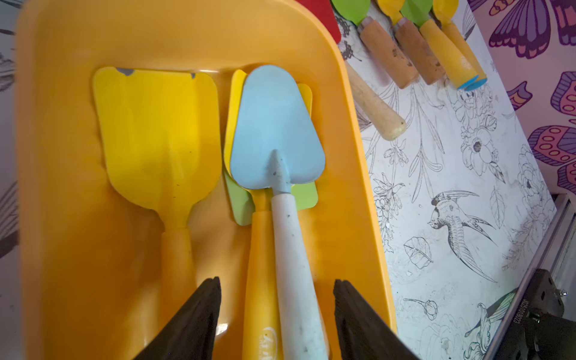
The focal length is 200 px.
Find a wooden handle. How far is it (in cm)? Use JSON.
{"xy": [387, 53], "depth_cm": 21.8}
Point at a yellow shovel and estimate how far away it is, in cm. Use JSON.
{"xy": [157, 108], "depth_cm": 13.0}
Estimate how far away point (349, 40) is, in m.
0.237
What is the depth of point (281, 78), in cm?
15.5
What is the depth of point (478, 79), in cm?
27.6
